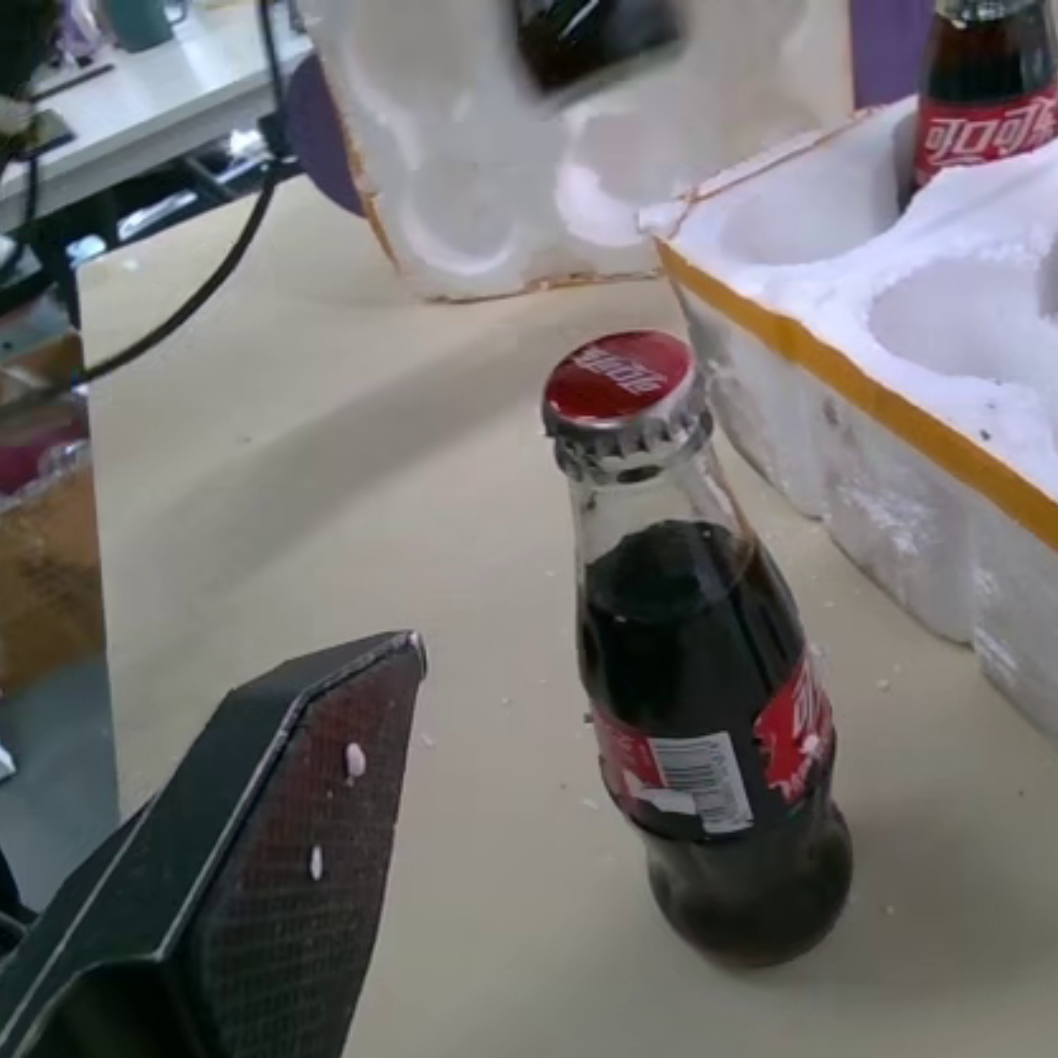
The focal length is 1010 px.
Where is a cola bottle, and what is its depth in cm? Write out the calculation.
Position in the image: (716, 734)
Edges: (581, 672), (800, 627)
Size in pixels = sqrt((800 - 581)^2 + (672 - 627)^2) = 224 px
Real size ≈ 4.6 cm
Depth = focal length * real size / size in pixels = 1010 * 4.6 / 224 = 20.7 cm
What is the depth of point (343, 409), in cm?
52.7
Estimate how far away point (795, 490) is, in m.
0.37
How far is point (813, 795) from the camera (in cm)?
22.9
